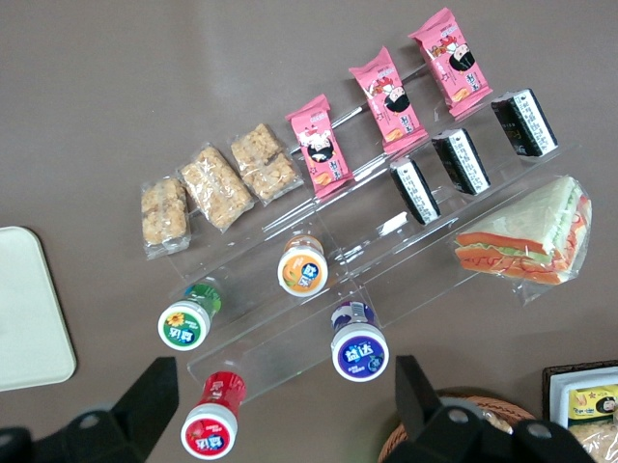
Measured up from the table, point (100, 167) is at 0 inches.
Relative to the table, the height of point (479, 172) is 6 inches.
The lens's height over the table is 22 inches.
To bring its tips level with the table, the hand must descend 17 inches.
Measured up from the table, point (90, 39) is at 0 inches.
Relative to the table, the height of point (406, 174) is 6 inches.
